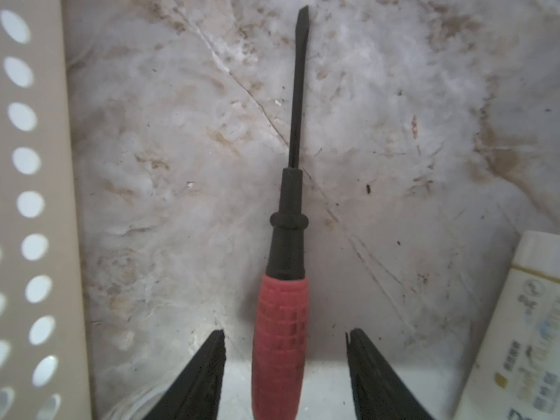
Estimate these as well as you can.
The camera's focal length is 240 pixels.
how far away is the spot at pixel column 300, row 105 from the camera in this shot
1. 2 in
2. 4 in
2
how far between the spot at pixel column 300, row 105 and the spot at pixel column 518, row 105
1. 7 in
2. 4 in
2
Please verify whether the lens is less than 8 in from the spot at pixel column 290, row 373.
1. Yes
2. No
1
What's the range from the camera to the spot at pixel column 518, row 105?
1. 4 in
2. 6 in
3. 3 in
4. 8 in
1
In this picture, how far from the camera is the spot at pixel column 320, row 35?
1. 4 in
2. 6 in
1
